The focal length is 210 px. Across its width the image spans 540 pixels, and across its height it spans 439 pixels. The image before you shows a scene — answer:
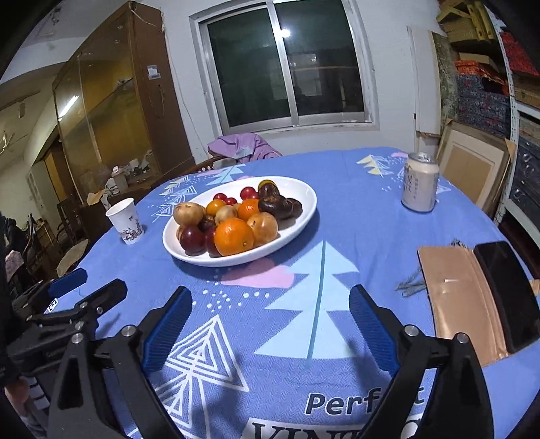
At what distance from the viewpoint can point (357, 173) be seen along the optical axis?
44.0 cm

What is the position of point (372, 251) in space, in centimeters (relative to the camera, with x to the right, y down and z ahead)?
(12.9, 2.7, 24.2)

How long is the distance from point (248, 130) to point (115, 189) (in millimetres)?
1084

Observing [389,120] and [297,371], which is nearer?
[297,371]

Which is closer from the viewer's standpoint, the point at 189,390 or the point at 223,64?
the point at 189,390

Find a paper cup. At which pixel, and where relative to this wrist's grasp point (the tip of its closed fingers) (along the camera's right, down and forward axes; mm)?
(126, 220), offset (-297, -56, 220)

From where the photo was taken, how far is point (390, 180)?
390 millimetres

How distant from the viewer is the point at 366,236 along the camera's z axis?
269 mm

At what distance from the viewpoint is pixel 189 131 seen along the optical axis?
1363 mm

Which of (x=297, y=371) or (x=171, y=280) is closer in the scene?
(x=297, y=371)

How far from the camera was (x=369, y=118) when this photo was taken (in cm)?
120.5

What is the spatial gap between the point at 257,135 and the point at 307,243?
0.998m

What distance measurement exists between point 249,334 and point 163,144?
4.403ft

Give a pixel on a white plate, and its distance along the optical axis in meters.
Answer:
(304, 203), 0.334 meters

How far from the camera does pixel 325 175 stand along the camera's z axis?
459 millimetres

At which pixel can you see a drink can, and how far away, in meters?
(419, 181), 0.257 meters

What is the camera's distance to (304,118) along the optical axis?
1317 millimetres

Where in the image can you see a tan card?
(459,297)

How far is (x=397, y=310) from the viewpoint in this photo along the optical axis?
0.545 ft

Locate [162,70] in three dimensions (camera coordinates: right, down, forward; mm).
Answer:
(-752, -1101, 965)

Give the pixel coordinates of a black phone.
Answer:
(506, 290)

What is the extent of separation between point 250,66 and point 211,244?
1.513 m
